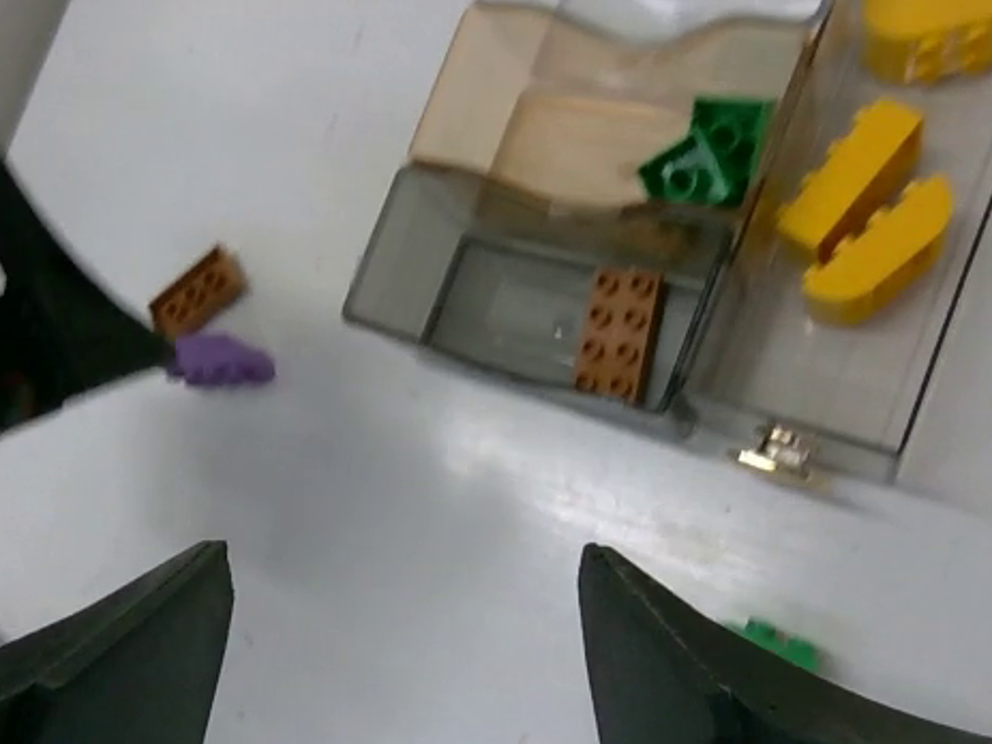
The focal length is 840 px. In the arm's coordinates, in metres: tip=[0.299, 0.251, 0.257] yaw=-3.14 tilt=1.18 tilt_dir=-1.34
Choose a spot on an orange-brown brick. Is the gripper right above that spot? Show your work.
Orange-brown brick: pixel (613, 352)
Spot straight below the gripper: (692, 626)
Offset right in the picture ≈ -0.023 m
Offset up in the picture ≈ 0.121 m
Picture right, in the arm's axes = (cos(yaw), sin(yaw)) = (cos(-3.14), sin(-3.14)) = (-1.000, -0.002)
Picture up, in the arm's axes = (-sin(yaw), cos(yaw)) = (0.002, -1.000)
Move = offset right × picture right + offset up × picture up = -0.023 × (-1.000, -0.002) + 0.121 × (0.002, -1.000) = (0.023, -0.121) m
Target = tip + move = (0.299, 0.251) + (0.023, -0.121) = (0.322, 0.130) m
Distance to move = √(0.023² + (-0.121)²) = 0.123 m
Lined up (within 0.02 m)? 0.123 ≥ 0.02, so no
